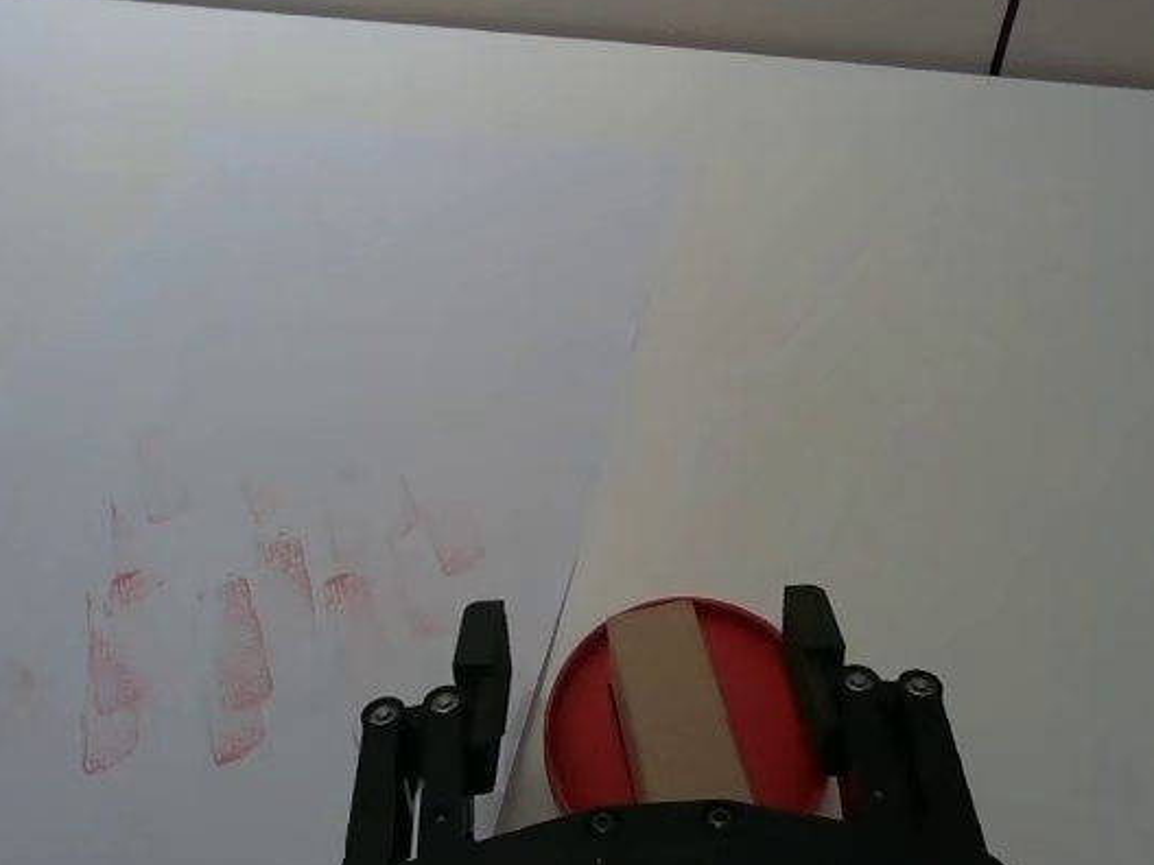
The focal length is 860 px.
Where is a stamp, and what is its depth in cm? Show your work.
Location: (678, 708)
Edge pixels: (618, 720), (723, 696)
Apparent size = sqrt((723 - 618)**2 + (720 - 696)**2) = 108 px
Actual size ~ 1.9 cm
Depth = focal length * actual size / apparent size = 860 * 1.9 / 108 = 15.1 cm
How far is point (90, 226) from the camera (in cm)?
35.3
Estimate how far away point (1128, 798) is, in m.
0.20
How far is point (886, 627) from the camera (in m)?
0.23
